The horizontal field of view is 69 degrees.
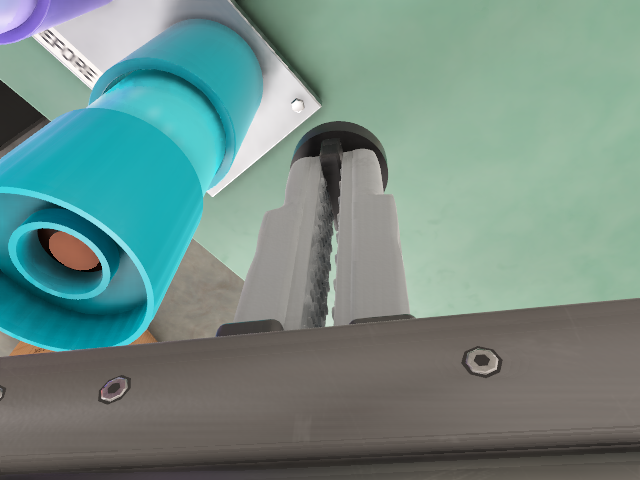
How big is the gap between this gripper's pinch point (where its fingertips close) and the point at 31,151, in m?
0.12

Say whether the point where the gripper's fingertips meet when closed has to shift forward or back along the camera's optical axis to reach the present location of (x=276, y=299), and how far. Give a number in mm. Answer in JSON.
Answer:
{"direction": "back", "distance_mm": 58}

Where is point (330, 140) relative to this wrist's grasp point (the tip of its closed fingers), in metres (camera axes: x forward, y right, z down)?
(-0.008, -0.003, -0.011)

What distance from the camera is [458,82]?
0.39m

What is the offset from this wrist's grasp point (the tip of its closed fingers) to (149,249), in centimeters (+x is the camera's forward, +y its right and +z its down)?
(3.4, -7.4, 2.3)

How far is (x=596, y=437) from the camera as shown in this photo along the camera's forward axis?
0.05 meters

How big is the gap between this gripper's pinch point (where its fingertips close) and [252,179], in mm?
320

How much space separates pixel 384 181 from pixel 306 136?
29 mm

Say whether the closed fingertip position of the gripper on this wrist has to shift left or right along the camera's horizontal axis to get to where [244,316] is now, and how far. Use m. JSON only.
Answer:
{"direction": "left", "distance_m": 0.021}

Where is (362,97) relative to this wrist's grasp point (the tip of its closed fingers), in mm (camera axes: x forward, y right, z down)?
(255, 31, -105)

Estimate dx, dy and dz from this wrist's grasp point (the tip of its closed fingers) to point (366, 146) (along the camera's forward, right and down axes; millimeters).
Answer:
(-5, 9, -10)

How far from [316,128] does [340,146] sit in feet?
0.04

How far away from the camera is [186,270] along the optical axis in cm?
149.5

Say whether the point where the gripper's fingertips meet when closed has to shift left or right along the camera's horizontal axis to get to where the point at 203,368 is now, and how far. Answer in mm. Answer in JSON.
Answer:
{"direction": "left", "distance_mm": 22}

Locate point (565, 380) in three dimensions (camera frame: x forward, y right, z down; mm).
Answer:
(54, 28, 16)

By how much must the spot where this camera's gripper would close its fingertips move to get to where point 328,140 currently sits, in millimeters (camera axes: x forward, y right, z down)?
(-7, -3, -11)

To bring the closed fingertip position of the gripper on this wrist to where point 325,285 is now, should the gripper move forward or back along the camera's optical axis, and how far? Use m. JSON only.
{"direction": "back", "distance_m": 0.031}

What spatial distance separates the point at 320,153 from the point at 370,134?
0.069 ft

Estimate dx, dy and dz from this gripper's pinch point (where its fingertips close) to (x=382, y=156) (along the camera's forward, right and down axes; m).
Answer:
(-0.003, 0.014, -0.007)

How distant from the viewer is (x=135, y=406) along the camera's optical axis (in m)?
0.06
